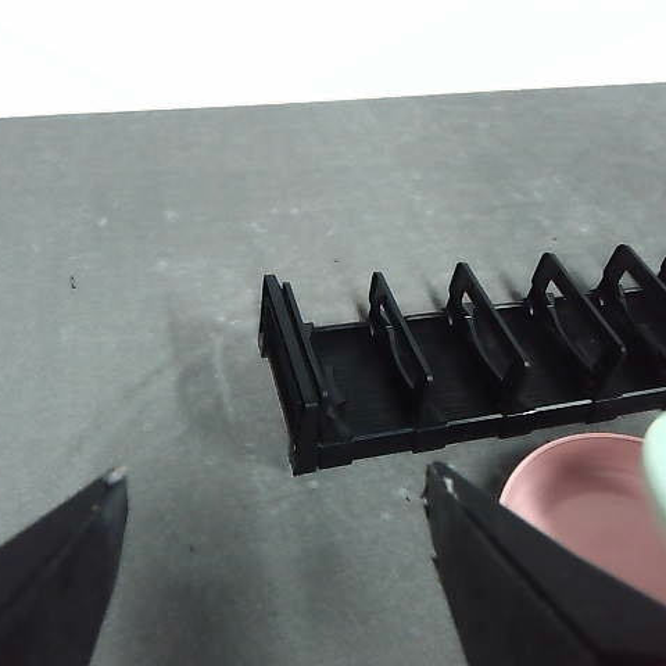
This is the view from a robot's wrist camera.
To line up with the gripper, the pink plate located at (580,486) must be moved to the left in this image.
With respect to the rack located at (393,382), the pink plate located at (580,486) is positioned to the right in the frame.
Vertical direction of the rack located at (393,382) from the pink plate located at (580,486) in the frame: up
